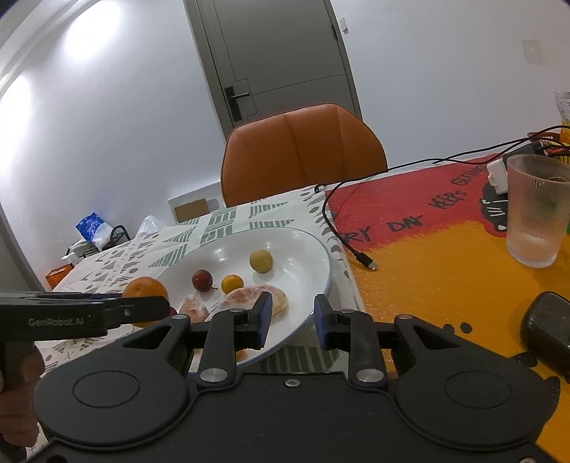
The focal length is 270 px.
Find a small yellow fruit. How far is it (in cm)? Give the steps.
Location: (260, 259)
Edges: (249, 261), (273, 261)
Apparent size = 273 − 249 = 24 px
Real size ≈ 2.7 cm
Depth = focal length × real size / apparent size = 270 × 2.7 / 24 = 30.4 cm
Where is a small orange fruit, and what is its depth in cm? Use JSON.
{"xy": [141, 286], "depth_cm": 18.3}
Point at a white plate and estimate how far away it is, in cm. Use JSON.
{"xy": [301, 266], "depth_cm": 27.4}
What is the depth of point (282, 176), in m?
0.78
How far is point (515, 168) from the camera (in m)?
0.19
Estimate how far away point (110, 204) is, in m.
1.73
